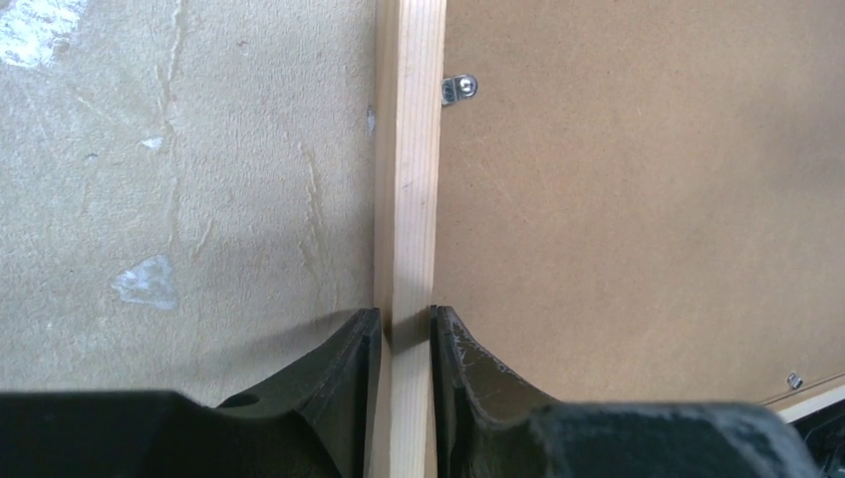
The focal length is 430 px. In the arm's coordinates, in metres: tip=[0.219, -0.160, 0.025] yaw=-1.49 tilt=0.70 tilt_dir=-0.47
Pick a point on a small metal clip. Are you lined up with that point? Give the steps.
Small metal clip: pixel (458, 85)
Spot straight below the gripper: (406, 315)
Error right in the picture ≈ 0.024 m
Error up in the picture ≈ 0.077 m
Picture right, in the arm's axes = (cos(yaw), sin(yaw)) = (cos(-1.49), sin(-1.49)) = (0.081, -0.997)
Picture up, in the arm's axes = (-sin(yaw), cos(yaw)) = (0.997, 0.081)
Move = error right * picture right + error up * picture up = 0.024 * (0.081, -0.997) + 0.077 * (0.997, 0.081) = (0.079, -0.018) m
New position = tip + move = (0.219, -0.160) + (0.079, -0.018) = (0.298, -0.178) m
Distance to move = sqrt(0.079^2 + (-0.018)^2) = 0.081 m
Lined up (within 0.02 m)? 0.081 >= 0.02, so no
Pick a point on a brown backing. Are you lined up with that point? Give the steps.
Brown backing: pixel (641, 264)
Spot straight below the gripper: (406, 315)
Error right in the picture ≈ 0.127 m
Error up in the picture ≈ 0.000 m
Picture right, in the arm's axes = (cos(yaw), sin(yaw)) = (cos(-1.49), sin(-1.49)) = (0.081, -0.997)
Picture up, in the arm's axes = (-sin(yaw), cos(yaw)) = (0.997, 0.081)
Move = error right * picture right + error up * picture up = 0.127 * (0.081, -0.997) + 0.000 * (0.997, 0.081) = (0.010, -0.127) m
New position = tip + move = (0.219, -0.160) + (0.010, -0.127) = (0.229, -0.287) m
Distance to move = sqrt(0.010^2 + (-0.127)^2) = 0.127 m
Lined up (within 0.02 m)? 0.127 >= 0.02, so no
